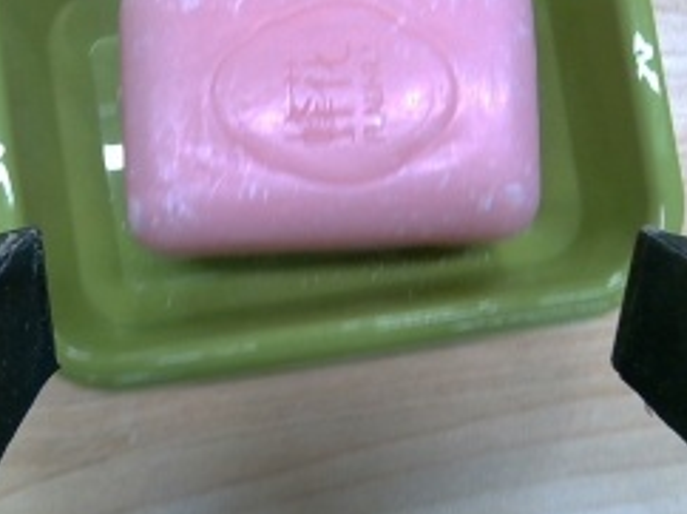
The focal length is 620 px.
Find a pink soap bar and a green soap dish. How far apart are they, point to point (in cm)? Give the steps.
Pink soap bar: pixel (330, 80), depth ≈ 10.9 cm
Green soap dish: pixel (163, 319), depth ≈ 13.6 cm
Gap across the image ≈ 5.7 cm
Depth gap = 13.6 − 10.9 = 2.7 cm
Total distance = √(gap across the image² + depth gap²) = √(5.7² + 2.7²) = 6.3 cm
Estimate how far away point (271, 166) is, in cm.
10.9
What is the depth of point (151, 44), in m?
0.110
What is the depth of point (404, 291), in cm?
13.3
